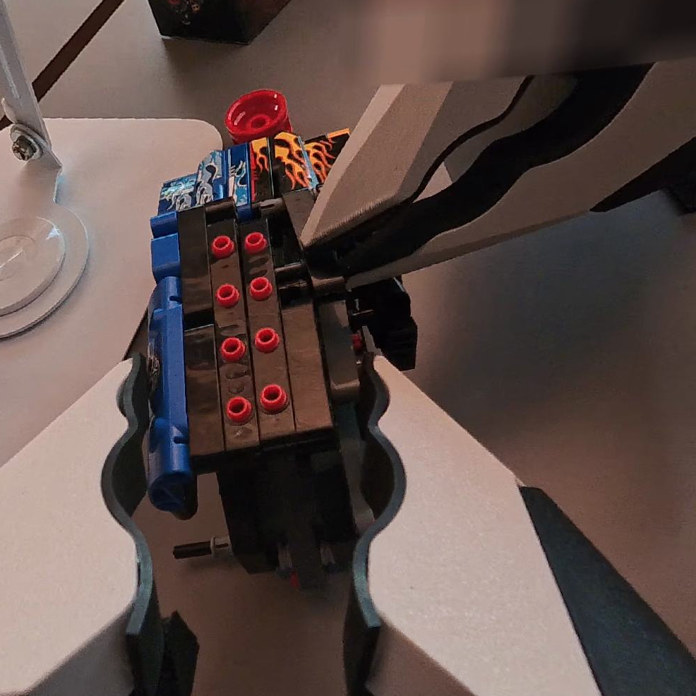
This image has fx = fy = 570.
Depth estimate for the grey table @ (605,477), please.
7.7 in
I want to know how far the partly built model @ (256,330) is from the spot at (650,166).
4.0 in
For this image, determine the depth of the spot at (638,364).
8.5 in
